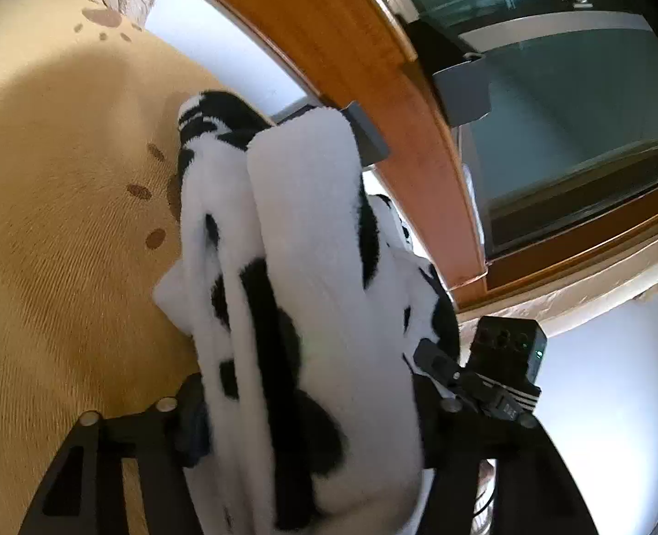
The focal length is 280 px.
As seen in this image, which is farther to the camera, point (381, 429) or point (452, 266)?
point (452, 266)

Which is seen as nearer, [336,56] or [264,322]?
[264,322]

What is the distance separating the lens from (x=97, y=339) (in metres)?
0.078

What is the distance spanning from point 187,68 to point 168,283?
0.611 feet

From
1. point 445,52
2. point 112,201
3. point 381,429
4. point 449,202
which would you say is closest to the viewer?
point 381,429

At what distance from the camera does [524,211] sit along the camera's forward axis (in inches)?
31.38

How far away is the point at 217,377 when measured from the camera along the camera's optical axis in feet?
0.274

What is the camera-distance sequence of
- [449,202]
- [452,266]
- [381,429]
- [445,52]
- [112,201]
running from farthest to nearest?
[452,266]
[449,202]
[445,52]
[112,201]
[381,429]

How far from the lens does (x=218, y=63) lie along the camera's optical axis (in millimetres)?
209

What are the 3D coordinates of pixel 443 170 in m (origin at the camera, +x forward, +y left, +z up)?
(0.379, -0.169, 0.143)

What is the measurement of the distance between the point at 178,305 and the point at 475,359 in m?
0.237

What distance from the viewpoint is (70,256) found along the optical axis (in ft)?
0.250

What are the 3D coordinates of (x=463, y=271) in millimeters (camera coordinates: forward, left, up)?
(714, -366, -8)

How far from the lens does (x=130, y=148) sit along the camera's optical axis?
11.3 centimetres

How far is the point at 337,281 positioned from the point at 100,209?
0.352 ft

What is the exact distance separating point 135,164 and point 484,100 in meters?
0.331

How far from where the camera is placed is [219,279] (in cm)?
8.7

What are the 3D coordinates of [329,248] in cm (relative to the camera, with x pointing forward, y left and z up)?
(7.6, 0.0, 0.5)

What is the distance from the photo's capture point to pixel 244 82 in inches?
9.25

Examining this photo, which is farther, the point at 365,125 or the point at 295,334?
the point at 365,125

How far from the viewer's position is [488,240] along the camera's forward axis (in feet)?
2.790

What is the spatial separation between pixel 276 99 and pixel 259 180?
0.243 metres

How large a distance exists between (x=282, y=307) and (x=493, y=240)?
0.980 metres
